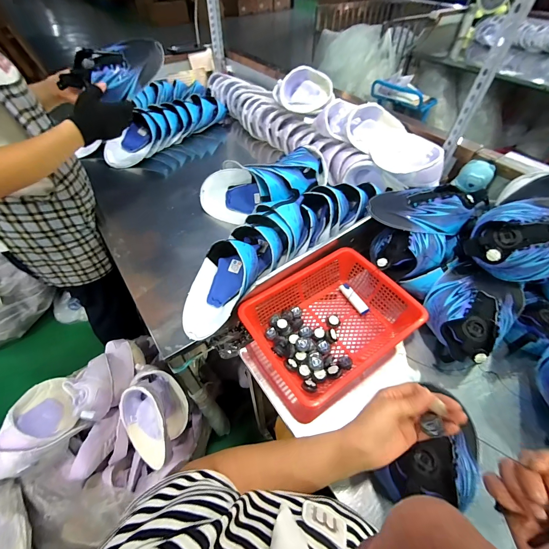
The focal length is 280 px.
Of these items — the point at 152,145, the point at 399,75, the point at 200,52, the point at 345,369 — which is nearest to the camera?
the point at 345,369

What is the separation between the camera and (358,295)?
0.635 m

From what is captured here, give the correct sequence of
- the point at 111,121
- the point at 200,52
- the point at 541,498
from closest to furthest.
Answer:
1. the point at 541,498
2. the point at 111,121
3. the point at 200,52

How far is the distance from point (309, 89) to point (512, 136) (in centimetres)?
186.2

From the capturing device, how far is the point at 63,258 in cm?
72.4

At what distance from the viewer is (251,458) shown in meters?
0.354

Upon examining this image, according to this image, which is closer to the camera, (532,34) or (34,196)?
(34,196)

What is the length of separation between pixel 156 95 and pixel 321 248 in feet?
3.445

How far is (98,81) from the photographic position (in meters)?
0.628

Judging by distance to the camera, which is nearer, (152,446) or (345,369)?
(345,369)

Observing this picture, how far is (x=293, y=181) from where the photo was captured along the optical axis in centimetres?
71.9

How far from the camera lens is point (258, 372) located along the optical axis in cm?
53.3

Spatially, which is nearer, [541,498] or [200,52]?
[541,498]

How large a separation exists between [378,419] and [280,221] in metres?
0.412

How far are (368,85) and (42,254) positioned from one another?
7.262ft

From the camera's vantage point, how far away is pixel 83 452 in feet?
2.158

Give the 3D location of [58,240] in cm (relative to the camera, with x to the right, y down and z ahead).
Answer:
(-53.3, -8.3, 69.3)

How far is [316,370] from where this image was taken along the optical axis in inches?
20.23

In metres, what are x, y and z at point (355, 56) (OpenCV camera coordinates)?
(0.581, -1.561, 2.014)

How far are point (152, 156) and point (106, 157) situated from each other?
0.146 m

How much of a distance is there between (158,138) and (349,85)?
1.680 metres

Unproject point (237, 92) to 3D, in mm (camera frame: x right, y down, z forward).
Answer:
(-147, -727, 1118)

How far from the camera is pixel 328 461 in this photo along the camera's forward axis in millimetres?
344
